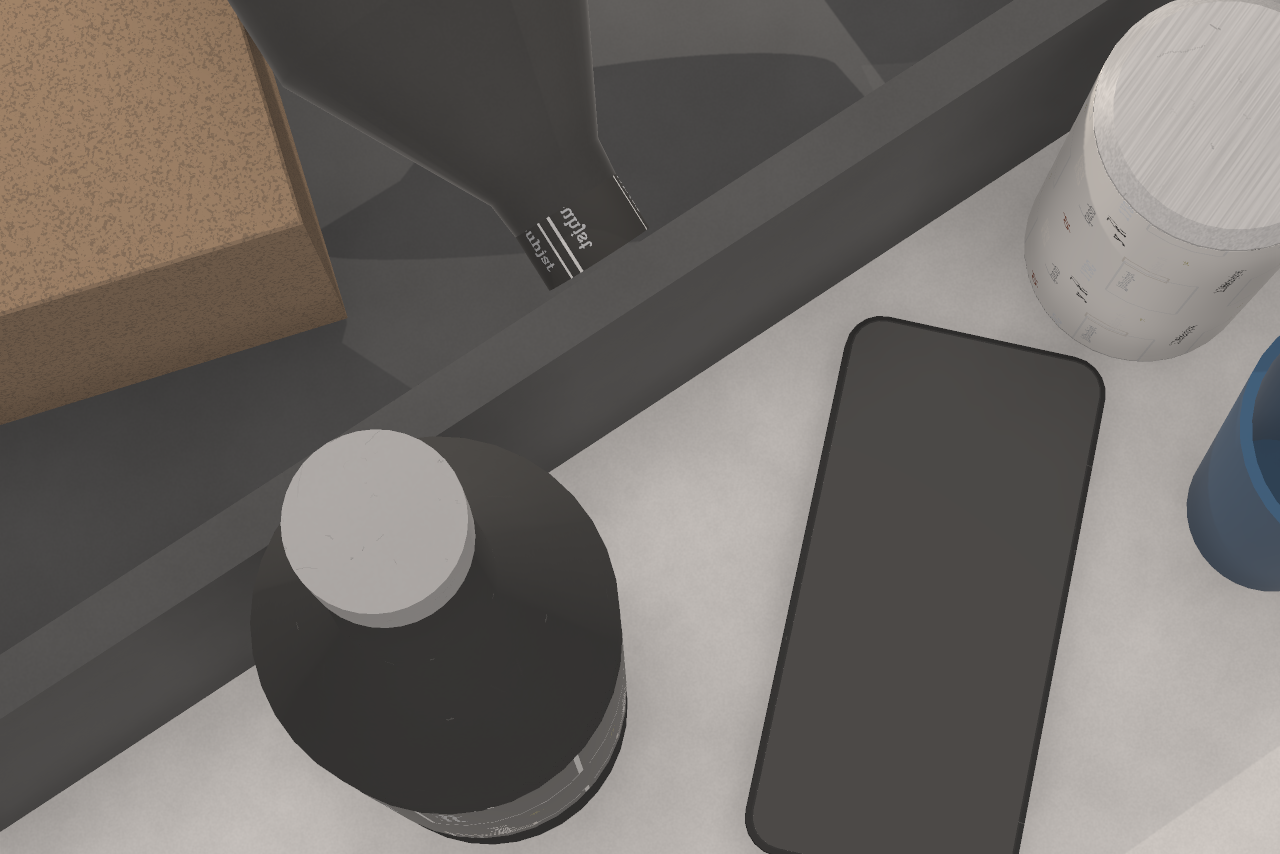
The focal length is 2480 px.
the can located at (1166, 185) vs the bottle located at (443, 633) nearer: the bottle
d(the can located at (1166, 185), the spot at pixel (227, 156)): 23.2 cm
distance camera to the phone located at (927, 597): 68.8 cm
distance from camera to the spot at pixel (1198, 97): 59.9 cm
